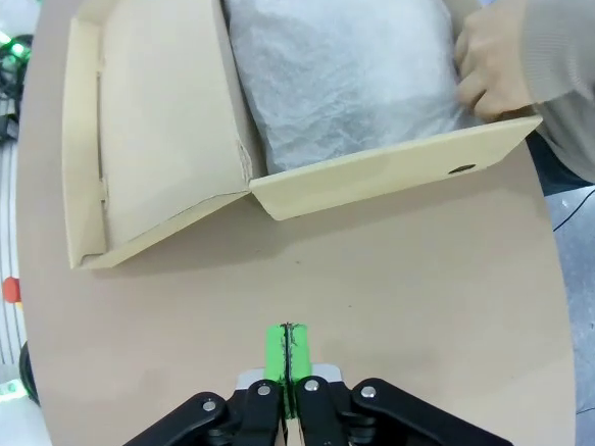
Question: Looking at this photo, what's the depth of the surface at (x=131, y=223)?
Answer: 31.6 cm

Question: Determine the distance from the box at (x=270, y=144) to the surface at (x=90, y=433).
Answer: 36.3 cm

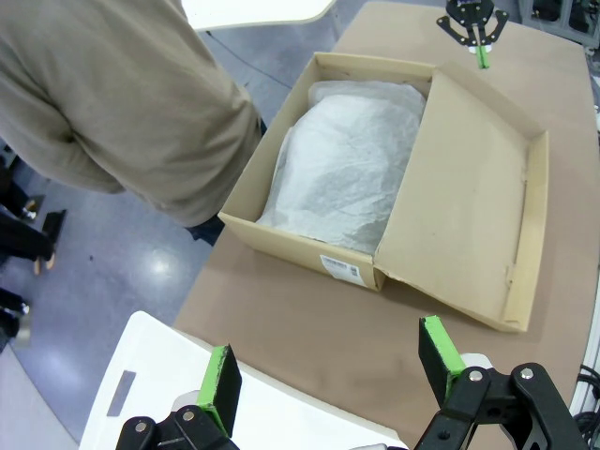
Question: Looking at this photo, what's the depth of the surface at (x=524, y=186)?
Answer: 46.0 cm

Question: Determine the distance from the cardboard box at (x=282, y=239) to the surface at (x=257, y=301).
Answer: 13.3 cm

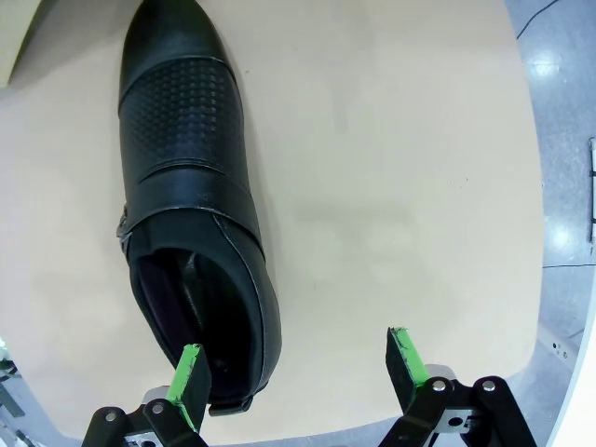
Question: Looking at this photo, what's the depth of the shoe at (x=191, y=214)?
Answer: 14.6 cm

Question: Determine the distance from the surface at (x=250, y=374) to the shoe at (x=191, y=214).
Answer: 9.2 cm

